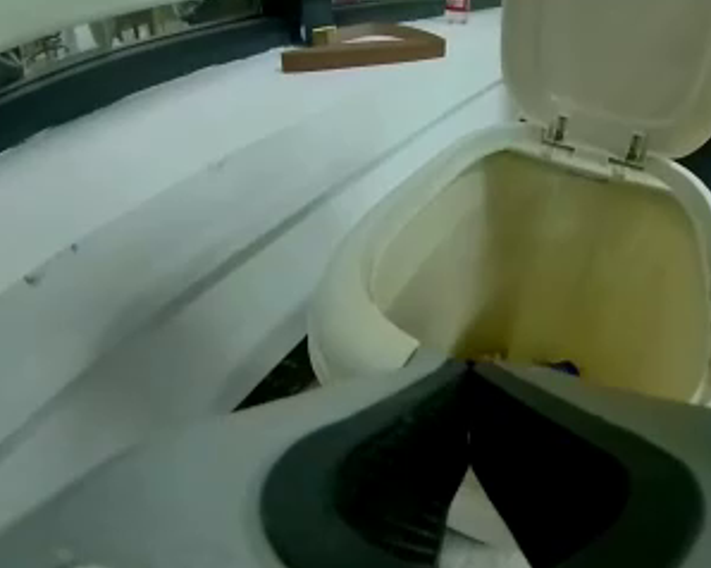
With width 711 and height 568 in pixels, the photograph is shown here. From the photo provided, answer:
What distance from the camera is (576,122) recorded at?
235mm

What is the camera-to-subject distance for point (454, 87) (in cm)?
51.8

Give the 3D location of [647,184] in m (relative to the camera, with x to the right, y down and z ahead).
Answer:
(0.222, -0.067, 0.209)

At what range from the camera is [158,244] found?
0.288 meters

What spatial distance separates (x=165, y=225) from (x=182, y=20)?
42.2 cm

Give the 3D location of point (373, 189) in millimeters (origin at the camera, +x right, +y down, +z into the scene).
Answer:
(21, -124, 473)

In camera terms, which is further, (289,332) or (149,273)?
(289,332)

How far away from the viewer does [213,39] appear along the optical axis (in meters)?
0.491

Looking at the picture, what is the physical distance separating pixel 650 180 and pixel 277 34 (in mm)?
633

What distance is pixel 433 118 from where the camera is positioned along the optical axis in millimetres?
514

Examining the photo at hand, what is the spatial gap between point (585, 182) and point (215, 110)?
0.389m

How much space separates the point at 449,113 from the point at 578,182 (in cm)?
36.3

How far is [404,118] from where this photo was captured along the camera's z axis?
0.458 meters

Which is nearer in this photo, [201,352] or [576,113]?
[576,113]

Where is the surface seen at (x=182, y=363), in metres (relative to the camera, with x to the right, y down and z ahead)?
(-0.164, 0.078, 0.352)

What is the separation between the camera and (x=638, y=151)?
0.209 meters

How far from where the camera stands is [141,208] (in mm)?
268

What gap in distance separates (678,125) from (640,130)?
0.031m

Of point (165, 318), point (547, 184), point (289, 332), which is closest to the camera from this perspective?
point (547, 184)

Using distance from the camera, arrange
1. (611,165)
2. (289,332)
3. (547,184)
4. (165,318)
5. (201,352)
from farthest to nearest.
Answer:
(289,332) → (201,352) → (165,318) → (547,184) → (611,165)

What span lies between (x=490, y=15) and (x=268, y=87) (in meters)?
0.902

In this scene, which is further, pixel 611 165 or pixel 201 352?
pixel 201 352

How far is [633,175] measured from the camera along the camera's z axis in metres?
0.218
